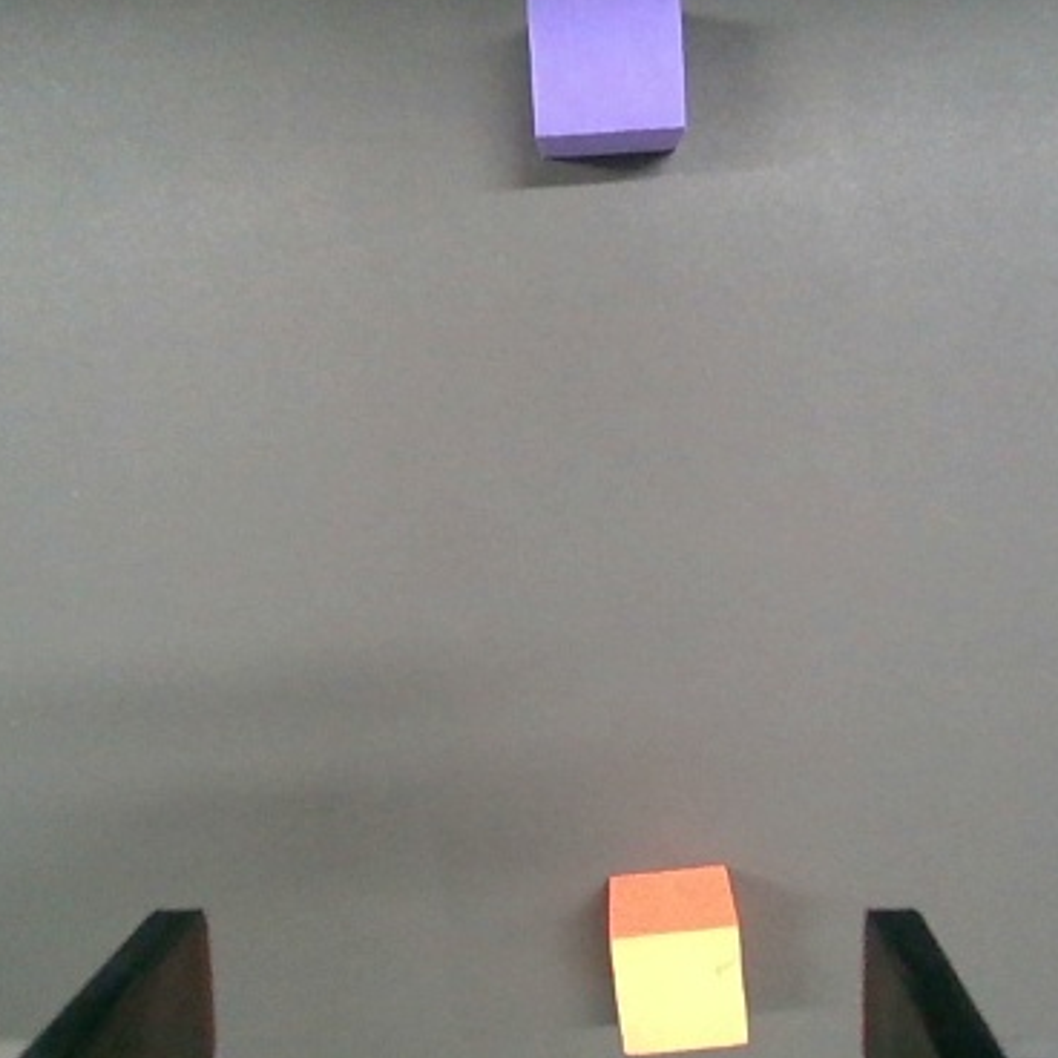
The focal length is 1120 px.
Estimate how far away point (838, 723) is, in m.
0.55
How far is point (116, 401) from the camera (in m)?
0.52
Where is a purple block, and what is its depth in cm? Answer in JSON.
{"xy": [602, 33], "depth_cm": 43.8}
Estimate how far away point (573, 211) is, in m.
0.50
